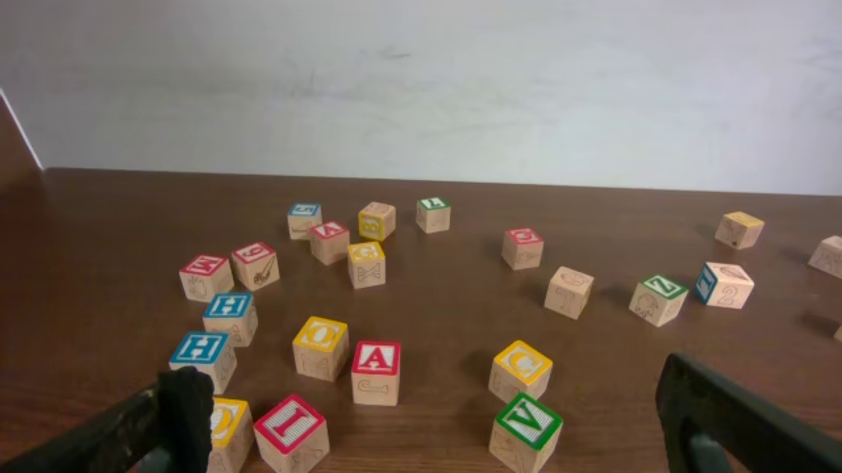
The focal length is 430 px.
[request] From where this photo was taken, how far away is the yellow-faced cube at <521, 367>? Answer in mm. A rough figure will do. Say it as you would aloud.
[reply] two hundred eighty-six millimetres
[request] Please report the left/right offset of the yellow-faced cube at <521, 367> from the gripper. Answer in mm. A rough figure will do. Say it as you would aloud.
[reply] right: sixty-eight millimetres
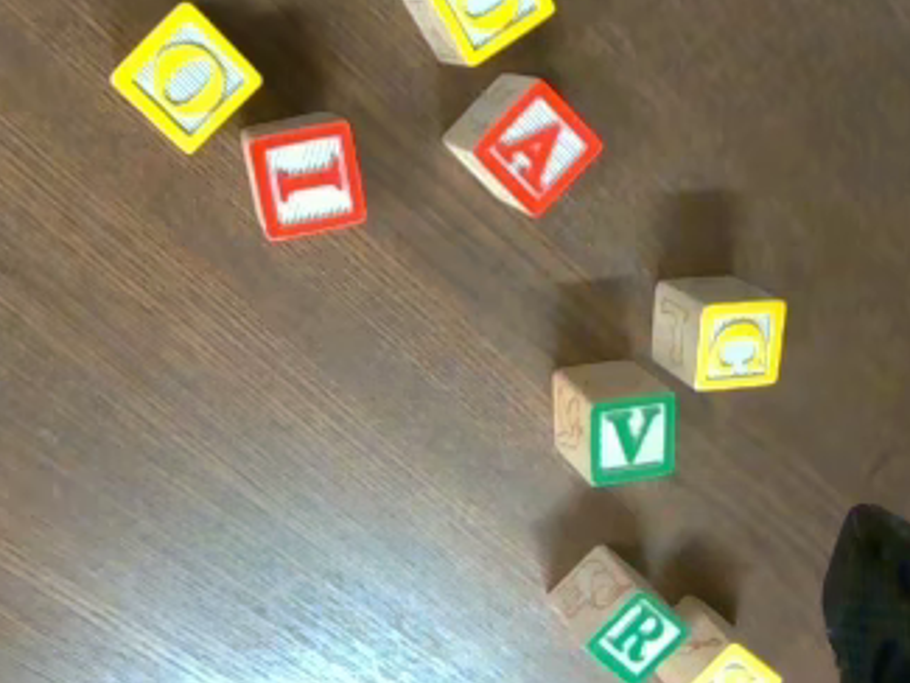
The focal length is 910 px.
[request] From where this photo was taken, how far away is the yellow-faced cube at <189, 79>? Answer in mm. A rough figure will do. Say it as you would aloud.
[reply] two hundred forty-eight millimetres
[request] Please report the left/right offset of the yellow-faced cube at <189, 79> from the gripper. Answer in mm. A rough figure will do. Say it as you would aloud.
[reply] left: thirty-six millimetres
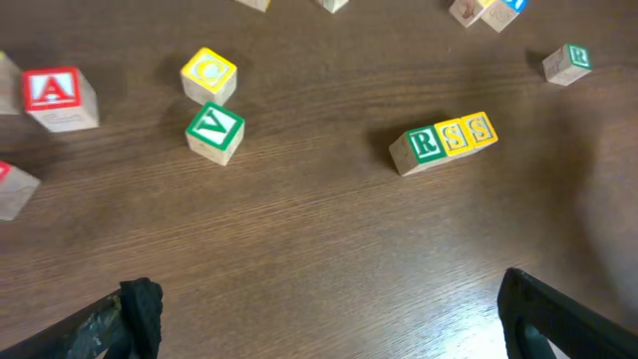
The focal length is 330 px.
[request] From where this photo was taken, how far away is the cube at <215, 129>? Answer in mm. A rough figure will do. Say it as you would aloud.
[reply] two hundred twenty-eight millimetres
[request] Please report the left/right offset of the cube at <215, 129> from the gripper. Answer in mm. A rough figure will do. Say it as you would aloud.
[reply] left: seventy-two millimetres
